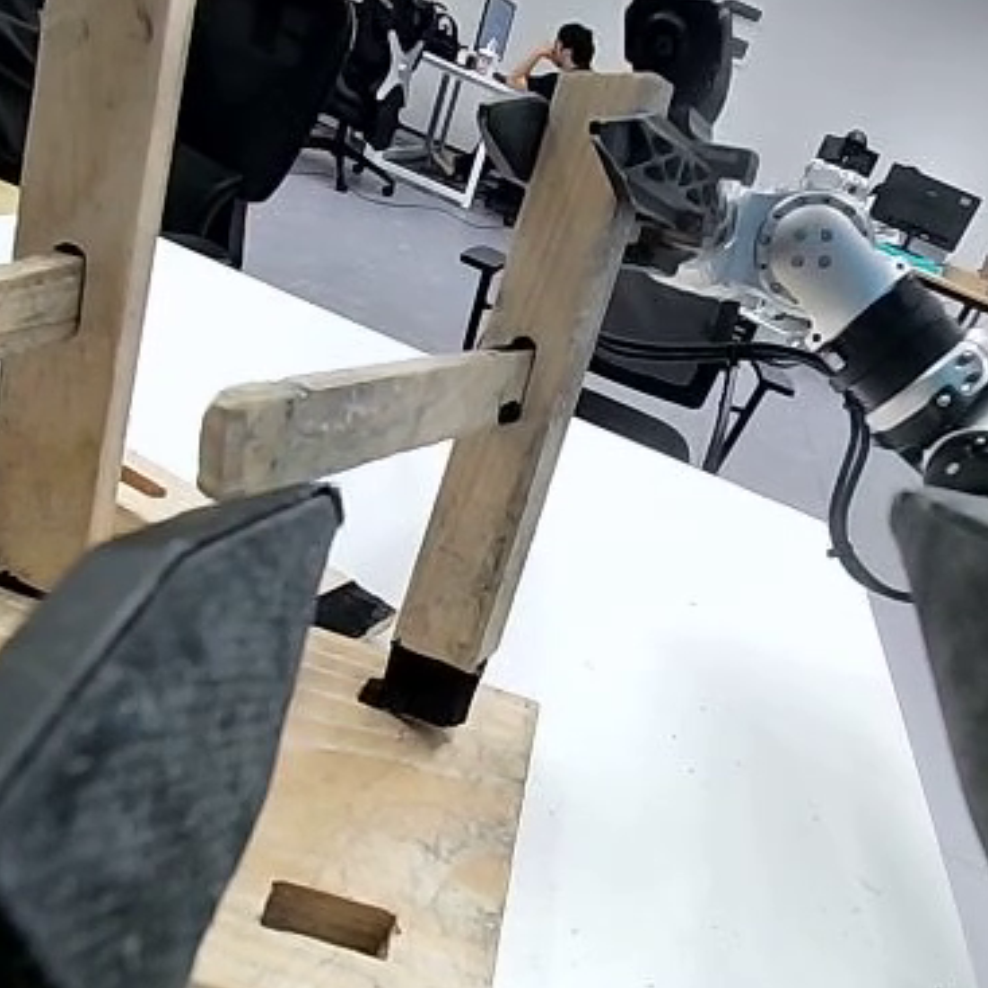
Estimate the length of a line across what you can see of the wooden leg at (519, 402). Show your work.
Real size ≈ 24.2 cm
Endpoints: (421, 717), (621, 77)
Apparent size = √((621 − 421)² + (717 − 77)²) = 671 px
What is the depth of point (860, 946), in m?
0.322
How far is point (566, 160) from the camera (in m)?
0.258
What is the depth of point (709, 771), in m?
0.373
